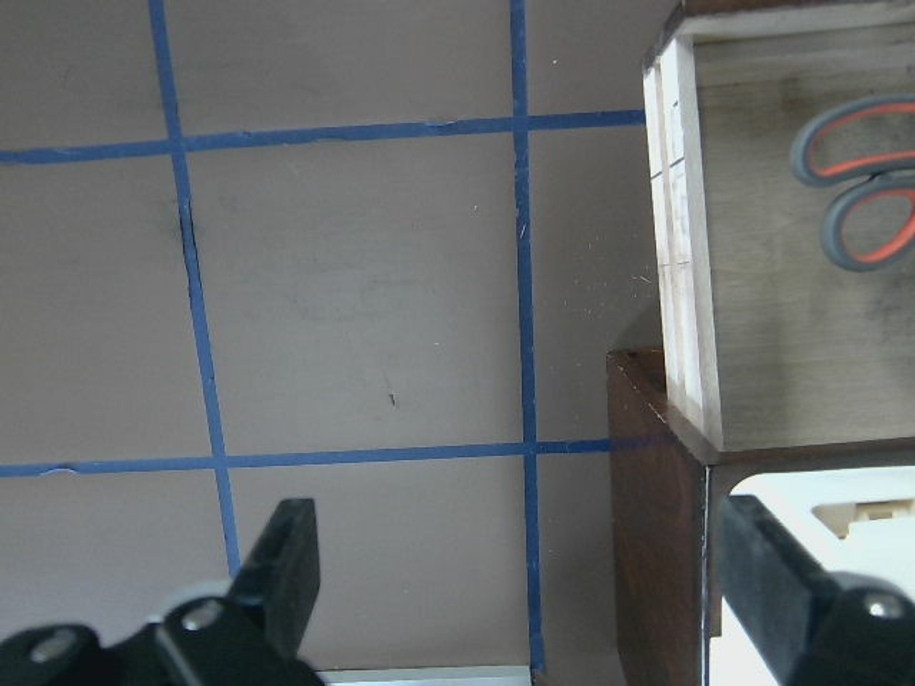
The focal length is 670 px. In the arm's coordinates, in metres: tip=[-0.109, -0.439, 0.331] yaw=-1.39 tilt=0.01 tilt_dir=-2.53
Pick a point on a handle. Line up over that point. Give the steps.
Handle: pixel (884, 186)
Where the gripper would land: (494, 299)
Gap right in the image ~ 0.205 m
Gap up in the image ~ 0.074 m
Image right, in the arm's axes = (cos(yaw), sin(yaw)) = (cos(-1.39), sin(-1.39)) = (0.180, -0.984)
Image up, in the arm's axes = (-sin(yaw), cos(yaw)) = (0.984, 0.180)
Move = gap right * image right + gap up * image up = 0.205 * (0.180, -0.984) + 0.074 * (0.984, 0.180) = (0.110, -0.188) m
Target = tip + move = (-0.109, -0.439) + (0.110, -0.188) = (0.001, -0.627) m
Distance to move = sqrt(0.110**2 + (-0.188)**2) = 0.218 m
Lined up already (within 0.02 m)? 0.218 >= 0.02, so no
